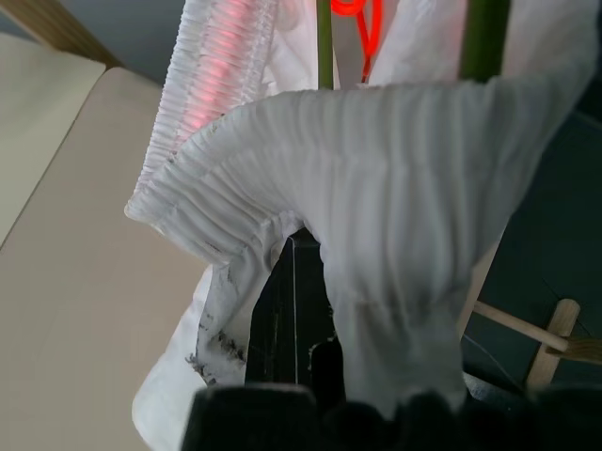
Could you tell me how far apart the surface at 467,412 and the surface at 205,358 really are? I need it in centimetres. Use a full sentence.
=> A straight line from the surface at 467,412 to the surface at 205,358 would be 6.6 cm long.
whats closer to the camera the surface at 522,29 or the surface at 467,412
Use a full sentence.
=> Checking the surface at 522,29 against the surface at 467,412, the one with less depth is the surface at 467,412.
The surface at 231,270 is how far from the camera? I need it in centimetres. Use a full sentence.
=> The surface at 231,270 has a depth from the camera of 10.5 cm.
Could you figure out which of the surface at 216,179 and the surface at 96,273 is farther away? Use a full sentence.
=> In terms of distance to the camera, between the surface at 216,179 and the surface at 96,273 the larger belongs to the surface at 96,273.
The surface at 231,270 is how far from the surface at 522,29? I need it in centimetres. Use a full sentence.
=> The estimated distance from the surface at 231,270 to the surface at 522,29 is 10.9 cm.
